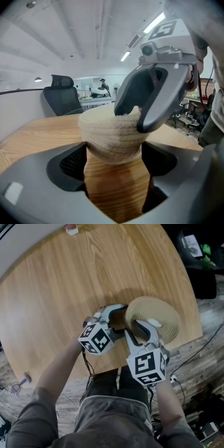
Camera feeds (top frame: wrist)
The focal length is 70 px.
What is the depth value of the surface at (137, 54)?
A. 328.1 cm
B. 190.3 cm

A. 328.1 cm

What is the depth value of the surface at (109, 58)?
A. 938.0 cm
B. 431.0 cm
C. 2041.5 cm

B. 431.0 cm

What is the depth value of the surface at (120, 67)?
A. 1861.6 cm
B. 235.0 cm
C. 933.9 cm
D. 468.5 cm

D. 468.5 cm

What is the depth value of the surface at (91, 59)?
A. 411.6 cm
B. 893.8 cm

A. 411.6 cm

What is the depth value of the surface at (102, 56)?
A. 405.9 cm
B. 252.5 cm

A. 405.9 cm

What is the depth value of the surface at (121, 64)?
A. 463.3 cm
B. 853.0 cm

A. 463.3 cm

